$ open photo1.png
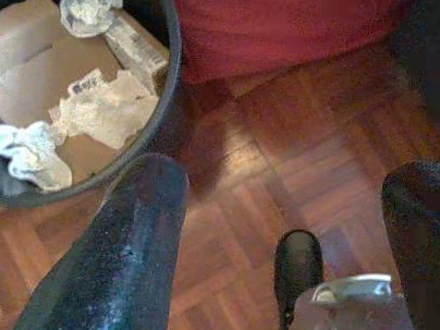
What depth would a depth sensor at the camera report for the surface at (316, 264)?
approximately 23.3 inches
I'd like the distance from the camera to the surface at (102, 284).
approximately 2.4 inches
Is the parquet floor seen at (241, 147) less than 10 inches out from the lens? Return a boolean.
false
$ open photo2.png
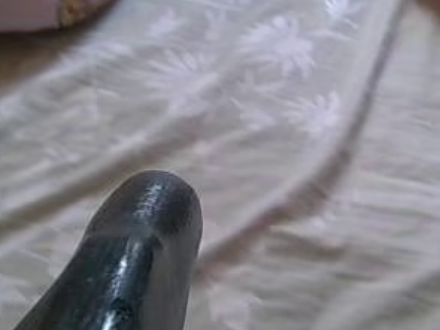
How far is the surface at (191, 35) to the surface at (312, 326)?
approximately 12.7 inches
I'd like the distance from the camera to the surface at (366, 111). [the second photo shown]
approximately 21.3 inches
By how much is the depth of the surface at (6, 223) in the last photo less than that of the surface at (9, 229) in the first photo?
9.9 inches
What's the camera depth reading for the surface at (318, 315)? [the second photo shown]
approximately 15.8 inches
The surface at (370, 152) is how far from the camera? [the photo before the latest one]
approximately 25.7 inches
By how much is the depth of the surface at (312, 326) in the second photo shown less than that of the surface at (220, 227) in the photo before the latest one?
10.3 inches
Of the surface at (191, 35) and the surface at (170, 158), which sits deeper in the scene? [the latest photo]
the surface at (191, 35)
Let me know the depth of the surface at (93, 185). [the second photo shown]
approximately 18.5 inches
